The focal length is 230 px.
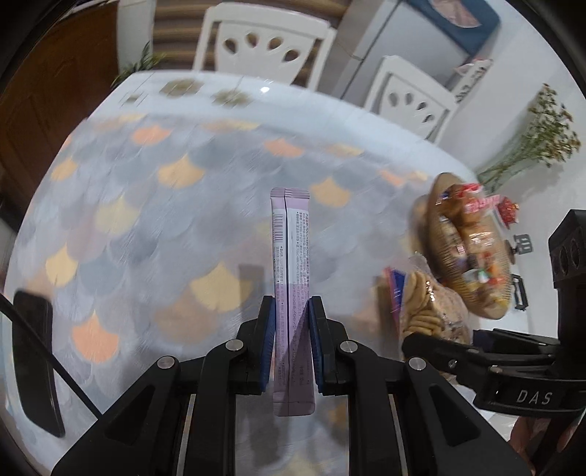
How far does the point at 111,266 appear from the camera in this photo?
166 mm

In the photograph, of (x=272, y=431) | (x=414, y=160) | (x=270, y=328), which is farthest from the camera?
(x=414, y=160)

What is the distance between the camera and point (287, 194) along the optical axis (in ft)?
0.458

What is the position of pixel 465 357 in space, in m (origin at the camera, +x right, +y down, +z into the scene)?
(0.092, 0.059, 0.079)

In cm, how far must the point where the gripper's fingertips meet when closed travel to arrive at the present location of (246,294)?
8.2

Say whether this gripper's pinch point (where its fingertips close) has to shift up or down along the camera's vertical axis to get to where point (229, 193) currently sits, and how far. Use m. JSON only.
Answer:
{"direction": "up", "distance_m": 0.092}

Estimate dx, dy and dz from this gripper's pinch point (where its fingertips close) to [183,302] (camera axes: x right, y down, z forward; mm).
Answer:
(-94, 17, 49)

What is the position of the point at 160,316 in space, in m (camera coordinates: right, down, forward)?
(-0.114, 0.063, 0.167)

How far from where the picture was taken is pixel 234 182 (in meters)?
0.248

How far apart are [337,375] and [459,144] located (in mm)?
945

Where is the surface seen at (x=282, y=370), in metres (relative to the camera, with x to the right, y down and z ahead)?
(-0.004, 0.065, 0.104)

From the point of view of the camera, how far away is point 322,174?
0.974 ft

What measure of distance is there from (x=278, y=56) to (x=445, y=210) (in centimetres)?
56.9

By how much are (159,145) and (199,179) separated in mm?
87

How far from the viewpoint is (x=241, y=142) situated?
0.278 m

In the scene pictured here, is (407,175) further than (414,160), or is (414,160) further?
(414,160)

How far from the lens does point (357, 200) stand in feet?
0.977

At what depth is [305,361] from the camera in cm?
10.6

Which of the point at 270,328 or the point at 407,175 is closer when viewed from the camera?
the point at 270,328

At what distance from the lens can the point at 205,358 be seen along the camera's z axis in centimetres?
6.9

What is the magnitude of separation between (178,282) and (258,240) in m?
0.090

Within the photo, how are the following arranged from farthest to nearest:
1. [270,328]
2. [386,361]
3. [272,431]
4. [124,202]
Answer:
1. [124,202]
2. [272,431]
3. [270,328]
4. [386,361]

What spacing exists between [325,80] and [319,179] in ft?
2.698

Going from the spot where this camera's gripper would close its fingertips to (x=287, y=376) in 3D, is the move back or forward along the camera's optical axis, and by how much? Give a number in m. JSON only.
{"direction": "back", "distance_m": 0.027}

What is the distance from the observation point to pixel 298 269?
0.415 ft

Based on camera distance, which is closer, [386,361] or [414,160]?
[386,361]

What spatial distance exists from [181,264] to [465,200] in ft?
1.226
